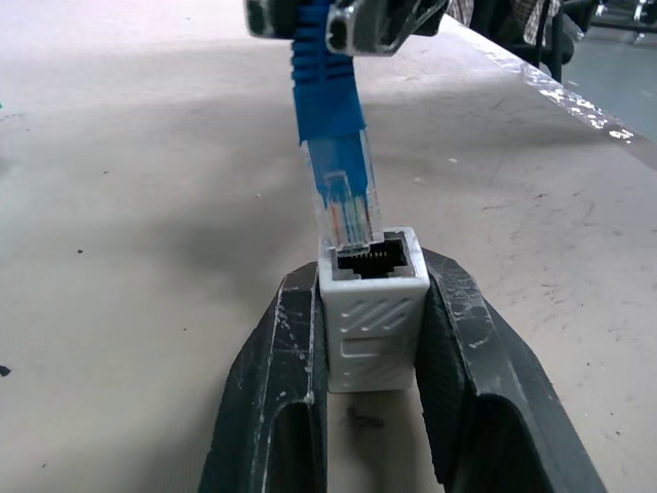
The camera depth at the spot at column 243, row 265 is 12.0 centimetres.
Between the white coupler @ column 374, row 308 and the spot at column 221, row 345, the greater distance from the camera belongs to the spot at column 221, row 345.
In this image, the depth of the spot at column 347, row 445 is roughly 8.6 centimetres.
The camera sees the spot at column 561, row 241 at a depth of 13.4 centimetres.
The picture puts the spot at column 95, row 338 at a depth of 10.1 centimetres.
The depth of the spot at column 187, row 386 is 9.2 centimetres.
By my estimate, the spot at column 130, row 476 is 7.8 centimetres from the camera.
